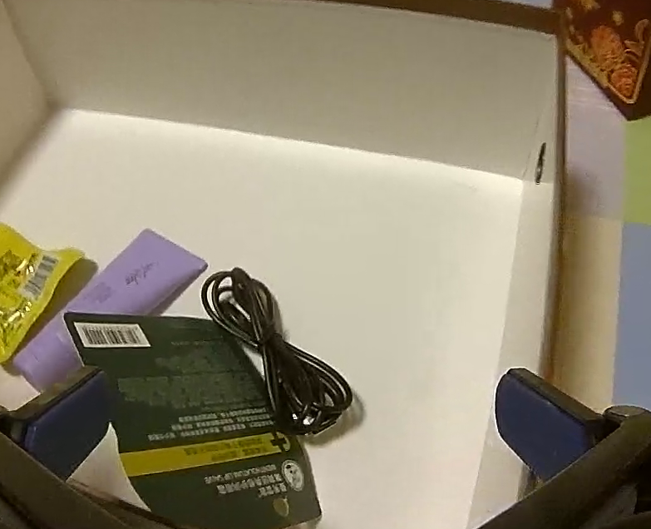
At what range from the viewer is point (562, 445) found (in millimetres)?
101

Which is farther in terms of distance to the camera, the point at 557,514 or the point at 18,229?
the point at 18,229

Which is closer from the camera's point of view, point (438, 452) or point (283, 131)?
point (438, 452)

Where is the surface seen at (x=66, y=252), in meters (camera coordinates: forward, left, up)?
(0.327, 0.144, 0.005)

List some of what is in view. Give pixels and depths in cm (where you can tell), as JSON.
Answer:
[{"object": "coiled black cable", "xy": [273, 349]}, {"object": "dark green sachet", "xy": [206, 424], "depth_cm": 24.3}, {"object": "purple tube", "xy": [140, 274], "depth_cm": 31.7}]

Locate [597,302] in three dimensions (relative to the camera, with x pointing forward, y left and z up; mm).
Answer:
(305, -143, -21)

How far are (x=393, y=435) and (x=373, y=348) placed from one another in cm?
4.5

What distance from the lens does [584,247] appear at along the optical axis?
1.064 feet

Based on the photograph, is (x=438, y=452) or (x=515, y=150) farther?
(x=515, y=150)

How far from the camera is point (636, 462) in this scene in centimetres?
7.7

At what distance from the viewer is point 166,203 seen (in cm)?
35.6

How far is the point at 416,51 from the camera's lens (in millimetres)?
293

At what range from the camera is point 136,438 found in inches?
8.49

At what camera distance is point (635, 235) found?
1.067 feet

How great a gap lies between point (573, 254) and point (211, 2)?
237 millimetres

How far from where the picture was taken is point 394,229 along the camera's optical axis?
1.102 feet

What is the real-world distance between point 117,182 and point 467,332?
22.6 cm

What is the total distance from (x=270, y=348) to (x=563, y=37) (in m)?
0.193
